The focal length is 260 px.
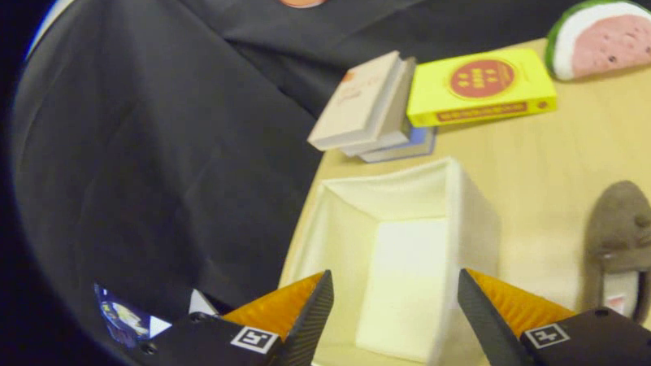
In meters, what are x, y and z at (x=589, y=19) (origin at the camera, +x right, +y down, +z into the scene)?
(0.393, -0.298, 0.160)

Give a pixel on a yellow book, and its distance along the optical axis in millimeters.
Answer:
(482, 87), 364 millimeters

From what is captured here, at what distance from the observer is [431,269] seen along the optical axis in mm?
317

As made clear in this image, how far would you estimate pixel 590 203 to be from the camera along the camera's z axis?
0.642ft

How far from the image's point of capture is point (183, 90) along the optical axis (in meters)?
0.823

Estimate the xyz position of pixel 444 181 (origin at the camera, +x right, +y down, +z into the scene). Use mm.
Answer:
(122, 0, 250)

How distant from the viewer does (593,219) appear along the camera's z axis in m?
0.183

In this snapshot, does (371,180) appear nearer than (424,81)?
Yes

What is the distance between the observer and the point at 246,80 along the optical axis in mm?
929

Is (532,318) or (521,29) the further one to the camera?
(521,29)

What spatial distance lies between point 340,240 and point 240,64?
89.9cm

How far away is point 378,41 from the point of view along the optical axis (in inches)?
26.21

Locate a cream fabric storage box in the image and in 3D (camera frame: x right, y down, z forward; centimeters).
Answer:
(475, 225), at (13.5, 4.9, 21.0)

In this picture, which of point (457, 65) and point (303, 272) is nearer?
point (303, 272)

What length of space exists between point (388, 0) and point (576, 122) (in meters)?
0.596

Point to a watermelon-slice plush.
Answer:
(609, 39)

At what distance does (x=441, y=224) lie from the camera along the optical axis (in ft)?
1.139

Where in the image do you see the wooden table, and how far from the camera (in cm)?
(588, 137), 23.0 cm

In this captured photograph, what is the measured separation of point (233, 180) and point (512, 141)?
0.910 m

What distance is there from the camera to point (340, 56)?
0.764 meters

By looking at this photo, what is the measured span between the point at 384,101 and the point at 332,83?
46.2 centimetres
